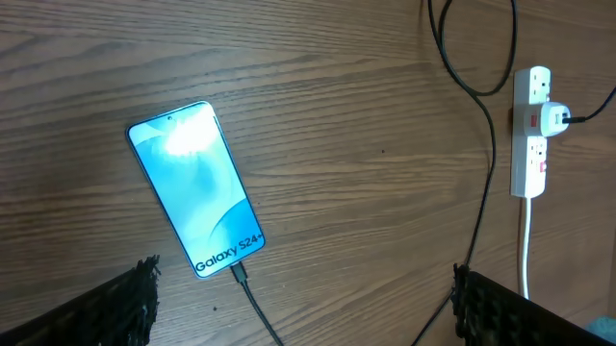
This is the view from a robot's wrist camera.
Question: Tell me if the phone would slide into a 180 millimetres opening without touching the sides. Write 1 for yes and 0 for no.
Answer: 1

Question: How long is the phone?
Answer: 156 millimetres

